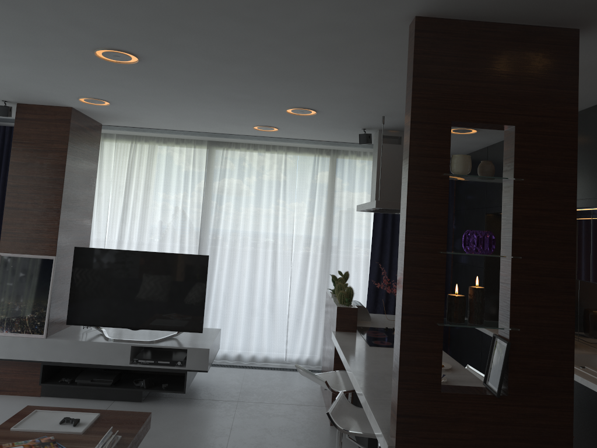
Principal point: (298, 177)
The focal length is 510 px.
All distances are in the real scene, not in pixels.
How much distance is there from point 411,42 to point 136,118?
346cm

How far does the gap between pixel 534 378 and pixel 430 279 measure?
0.58m

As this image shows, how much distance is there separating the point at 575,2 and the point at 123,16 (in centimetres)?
197

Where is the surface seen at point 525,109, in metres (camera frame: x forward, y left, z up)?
(2.21, -0.98, 0.29)

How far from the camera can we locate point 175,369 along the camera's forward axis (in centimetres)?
445

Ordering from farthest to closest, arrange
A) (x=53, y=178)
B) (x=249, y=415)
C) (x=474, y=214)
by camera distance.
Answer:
(x=474, y=214) → (x=53, y=178) → (x=249, y=415)

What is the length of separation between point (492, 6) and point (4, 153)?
5.75 m

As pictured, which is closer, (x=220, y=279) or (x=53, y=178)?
(x=53, y=178)

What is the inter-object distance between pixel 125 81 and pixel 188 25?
1.32 m

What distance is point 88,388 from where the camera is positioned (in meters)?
4.46

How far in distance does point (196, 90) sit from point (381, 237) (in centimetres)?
317

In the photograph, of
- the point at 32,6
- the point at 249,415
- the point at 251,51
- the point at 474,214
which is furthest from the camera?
the point at 474,214

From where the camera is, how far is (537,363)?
212 cm

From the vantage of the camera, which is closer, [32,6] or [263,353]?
[32,6]

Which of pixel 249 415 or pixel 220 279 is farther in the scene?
pixel 220 279

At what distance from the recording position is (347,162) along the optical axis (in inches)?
246

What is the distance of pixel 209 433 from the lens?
155 inches

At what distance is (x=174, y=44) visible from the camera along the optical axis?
2817mm

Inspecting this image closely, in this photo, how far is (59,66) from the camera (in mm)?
3389

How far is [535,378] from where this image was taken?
2110 millimetres

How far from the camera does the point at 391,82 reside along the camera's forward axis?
3.25 m

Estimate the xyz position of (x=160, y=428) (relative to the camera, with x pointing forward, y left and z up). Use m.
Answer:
(3.95, 1.06, -1.92)

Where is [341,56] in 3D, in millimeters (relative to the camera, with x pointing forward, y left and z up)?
(2835, -239, 667)
